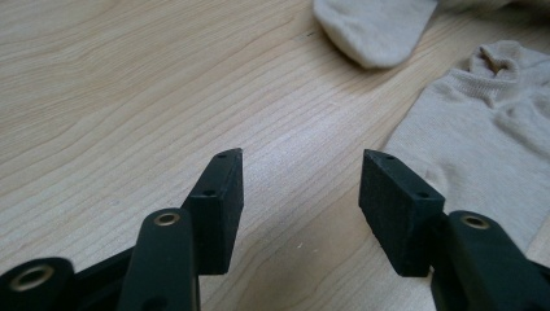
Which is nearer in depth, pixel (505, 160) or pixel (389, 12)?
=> pixel (505, 160)
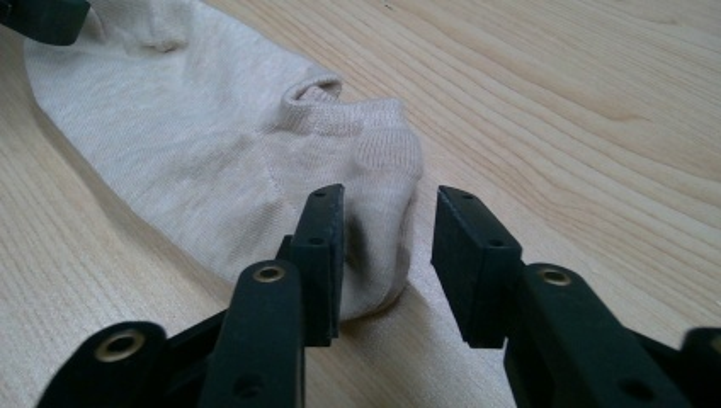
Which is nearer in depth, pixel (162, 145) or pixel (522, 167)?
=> pixel (162, 145)
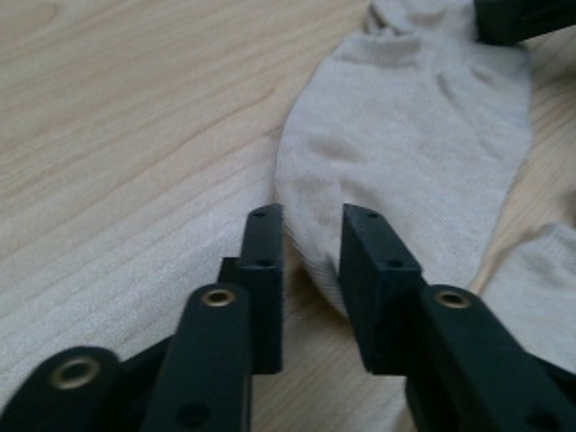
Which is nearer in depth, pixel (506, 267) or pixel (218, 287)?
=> pixel (218, 287)
